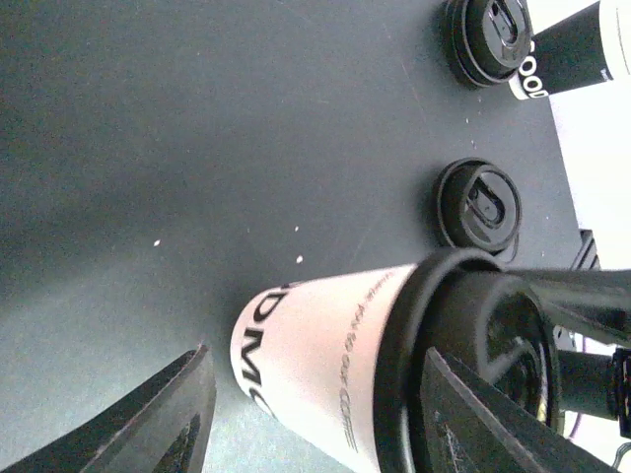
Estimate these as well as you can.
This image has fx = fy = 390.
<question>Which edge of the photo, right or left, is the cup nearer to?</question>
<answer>right</answer>
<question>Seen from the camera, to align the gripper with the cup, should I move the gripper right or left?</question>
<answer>right</answer>
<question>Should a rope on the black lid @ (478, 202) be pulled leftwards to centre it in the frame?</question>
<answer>yes</answer>
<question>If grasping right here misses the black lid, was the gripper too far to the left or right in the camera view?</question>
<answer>left</answer>
